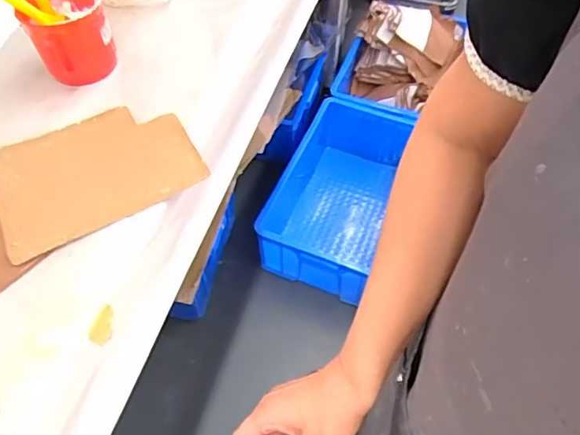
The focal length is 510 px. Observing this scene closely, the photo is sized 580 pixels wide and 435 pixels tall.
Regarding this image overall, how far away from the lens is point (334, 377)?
41.2cm

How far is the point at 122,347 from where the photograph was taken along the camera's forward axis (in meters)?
0.608

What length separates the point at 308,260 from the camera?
126.3 cm

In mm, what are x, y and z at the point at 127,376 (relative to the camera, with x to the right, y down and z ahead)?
(-195, 188, 625)

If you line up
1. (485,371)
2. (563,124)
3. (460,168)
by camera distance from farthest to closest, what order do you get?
(460,168), (485,371), (563,124)

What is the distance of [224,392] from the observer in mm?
1286

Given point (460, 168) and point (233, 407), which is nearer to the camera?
point (460, 168)

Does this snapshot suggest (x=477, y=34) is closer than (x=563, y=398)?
No

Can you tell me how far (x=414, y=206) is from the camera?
14.74 inches

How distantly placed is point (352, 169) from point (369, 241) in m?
0.297

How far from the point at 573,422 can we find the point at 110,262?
506 millimetres

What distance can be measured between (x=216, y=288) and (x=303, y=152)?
488 mm

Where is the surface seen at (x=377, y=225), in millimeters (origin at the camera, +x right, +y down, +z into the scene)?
(257, 21, 1513)

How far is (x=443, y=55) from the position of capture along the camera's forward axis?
5.852ft

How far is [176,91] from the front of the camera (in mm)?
723

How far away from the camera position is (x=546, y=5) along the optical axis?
9.02 inches

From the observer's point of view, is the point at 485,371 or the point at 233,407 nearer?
the point at 485,371

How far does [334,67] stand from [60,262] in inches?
55.49

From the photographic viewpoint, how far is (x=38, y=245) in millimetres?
586

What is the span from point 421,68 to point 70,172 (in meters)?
1.350

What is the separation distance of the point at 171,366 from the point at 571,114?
121.9 centimetres

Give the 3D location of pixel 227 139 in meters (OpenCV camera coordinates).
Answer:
(-0.093, -0.116, 0.751)

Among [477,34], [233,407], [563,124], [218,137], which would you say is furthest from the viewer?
[233,407]
